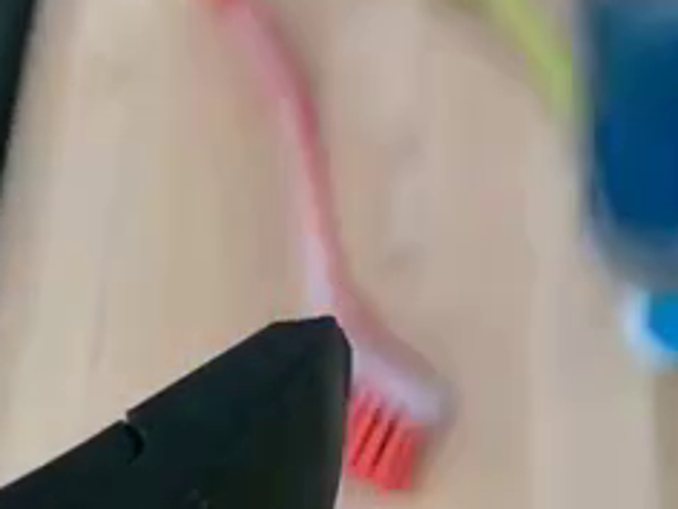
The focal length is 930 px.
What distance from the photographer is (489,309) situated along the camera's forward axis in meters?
0.371

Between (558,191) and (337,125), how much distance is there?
10.5 centimetres

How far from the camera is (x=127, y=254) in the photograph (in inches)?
17.08

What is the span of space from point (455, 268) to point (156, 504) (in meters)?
0.319

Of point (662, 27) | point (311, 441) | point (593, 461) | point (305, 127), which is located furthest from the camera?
point (305, 127)

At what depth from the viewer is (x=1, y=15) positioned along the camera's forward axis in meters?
0.476

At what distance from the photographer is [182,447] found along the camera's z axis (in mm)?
75

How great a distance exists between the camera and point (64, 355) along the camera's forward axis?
43.1cm

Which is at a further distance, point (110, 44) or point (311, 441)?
point (110, 44)

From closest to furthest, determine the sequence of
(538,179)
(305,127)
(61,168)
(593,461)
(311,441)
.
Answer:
(311,441), (593,461), (538,179), (305,127), (61,168)

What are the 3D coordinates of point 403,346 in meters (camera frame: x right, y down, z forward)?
(0.027, 0.036, 0.380)

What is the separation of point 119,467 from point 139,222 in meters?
0.373

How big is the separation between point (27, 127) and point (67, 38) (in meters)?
0.049

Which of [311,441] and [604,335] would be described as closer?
[311,441]

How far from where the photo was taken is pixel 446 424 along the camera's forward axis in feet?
1.202

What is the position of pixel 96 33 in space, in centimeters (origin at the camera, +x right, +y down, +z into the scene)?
(-11.8, -11.0, 47.4)

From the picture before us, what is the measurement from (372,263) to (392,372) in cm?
4.8

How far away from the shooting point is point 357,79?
418mm

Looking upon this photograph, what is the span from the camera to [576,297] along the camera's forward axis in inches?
14.17

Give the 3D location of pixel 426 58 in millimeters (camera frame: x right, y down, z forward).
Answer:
(40, -87, 409)

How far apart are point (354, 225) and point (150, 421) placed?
322 millimetres

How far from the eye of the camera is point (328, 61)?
1.397 feet
